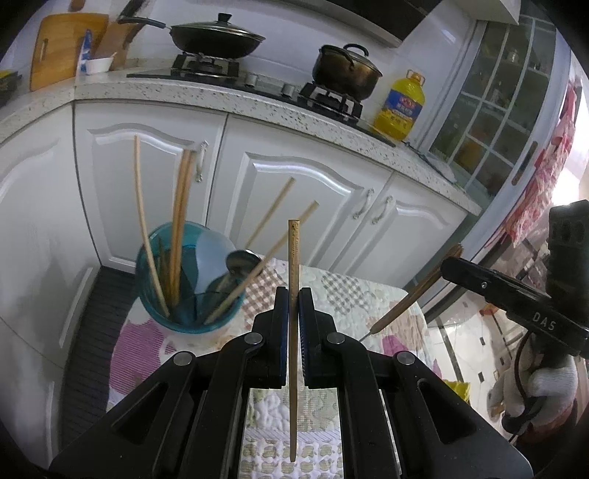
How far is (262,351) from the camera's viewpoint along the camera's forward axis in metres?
0.075

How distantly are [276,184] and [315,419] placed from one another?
50.2 centimetres

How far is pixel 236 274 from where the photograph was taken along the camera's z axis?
23.3 cm

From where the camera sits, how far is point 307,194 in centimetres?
58.3

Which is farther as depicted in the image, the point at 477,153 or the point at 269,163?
the point at 477,153

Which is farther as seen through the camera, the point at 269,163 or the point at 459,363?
the point at 459,363

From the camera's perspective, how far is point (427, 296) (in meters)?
0.879

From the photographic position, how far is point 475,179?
2.332 feet

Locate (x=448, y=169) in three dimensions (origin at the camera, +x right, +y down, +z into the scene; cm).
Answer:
(57.4, -26.1, 65.8)

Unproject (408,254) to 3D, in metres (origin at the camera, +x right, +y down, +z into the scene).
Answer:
(0.459, 0.054, 0.808)

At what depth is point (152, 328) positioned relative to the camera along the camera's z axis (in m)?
0.261

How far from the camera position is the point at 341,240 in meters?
0.713

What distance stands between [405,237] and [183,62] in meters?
0.978

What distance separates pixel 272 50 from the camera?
706mm

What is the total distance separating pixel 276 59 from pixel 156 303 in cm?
99.6

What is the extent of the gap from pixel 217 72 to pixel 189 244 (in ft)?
2.059

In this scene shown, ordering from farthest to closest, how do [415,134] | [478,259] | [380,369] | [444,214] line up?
[415,134]
[478,259]
[444,214]
[380,369]

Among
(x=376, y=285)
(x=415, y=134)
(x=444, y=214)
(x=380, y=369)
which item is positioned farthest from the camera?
(x=415, y=134)

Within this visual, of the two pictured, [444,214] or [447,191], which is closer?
[447,191]

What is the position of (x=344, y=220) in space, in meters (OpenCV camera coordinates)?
(0.157, -0.059, 0.657)

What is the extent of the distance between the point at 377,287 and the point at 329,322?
0.450 metres

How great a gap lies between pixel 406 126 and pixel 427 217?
1.503 ft

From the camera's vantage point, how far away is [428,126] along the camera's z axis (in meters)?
0.956
